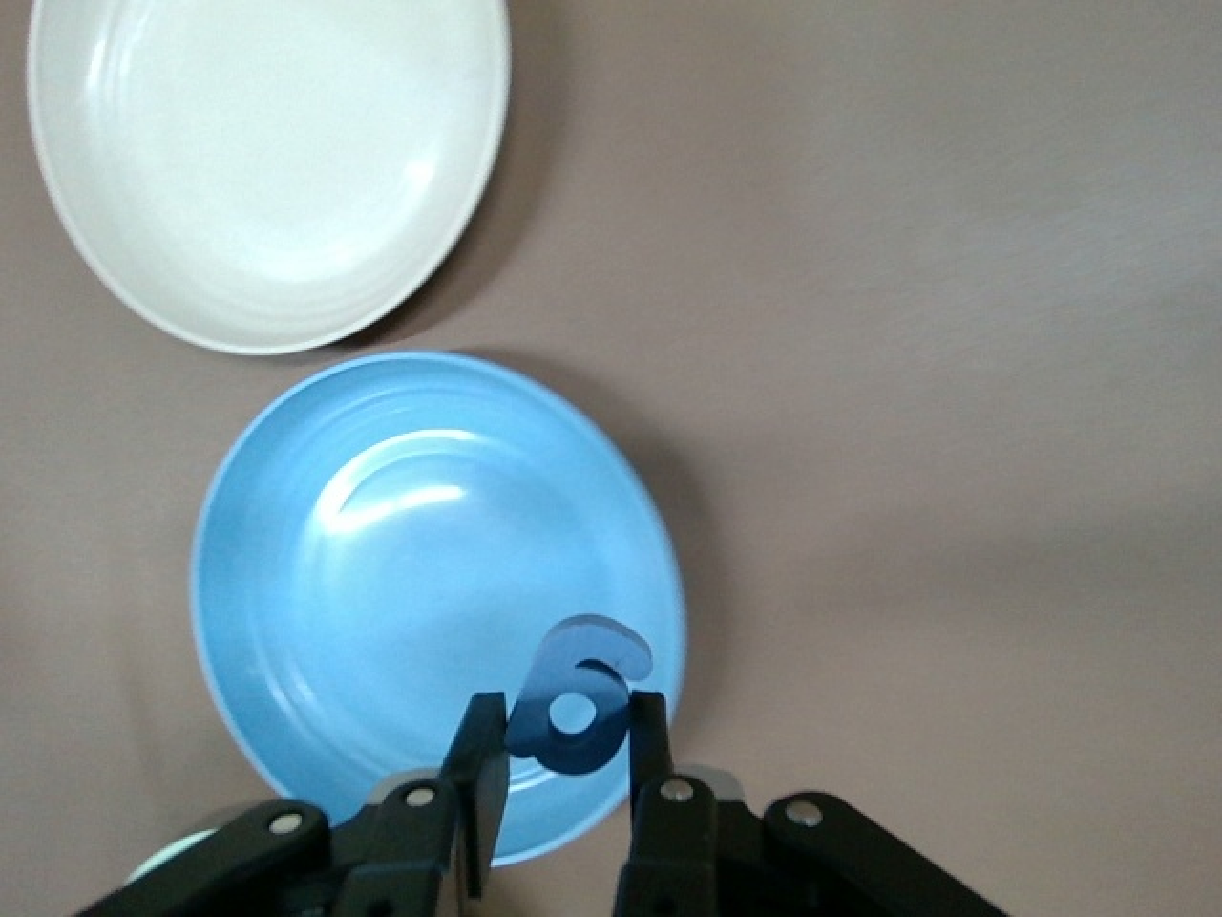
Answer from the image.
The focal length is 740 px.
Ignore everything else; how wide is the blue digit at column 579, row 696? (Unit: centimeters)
about 2.1 centimeters
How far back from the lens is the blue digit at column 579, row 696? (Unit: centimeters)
about 14.9 centimeters
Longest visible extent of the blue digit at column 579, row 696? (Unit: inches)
about 1.3 inches
